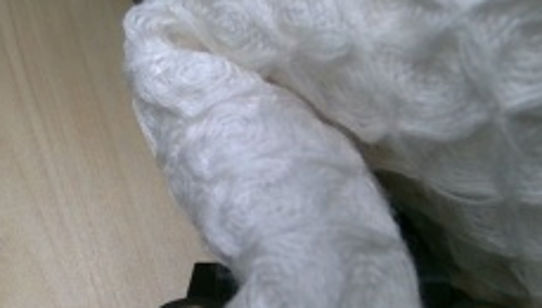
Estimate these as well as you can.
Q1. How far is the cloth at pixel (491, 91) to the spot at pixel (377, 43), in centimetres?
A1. ~1.7cm

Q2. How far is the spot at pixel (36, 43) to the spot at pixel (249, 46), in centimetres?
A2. ~13.5cm

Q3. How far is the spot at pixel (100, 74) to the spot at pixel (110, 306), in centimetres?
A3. ~8.3cm

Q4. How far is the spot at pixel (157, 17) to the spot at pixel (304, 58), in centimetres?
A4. ~2.7cm

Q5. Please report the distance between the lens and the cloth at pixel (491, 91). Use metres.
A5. ~0.069m

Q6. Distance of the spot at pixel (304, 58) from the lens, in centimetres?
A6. ~8.1cm

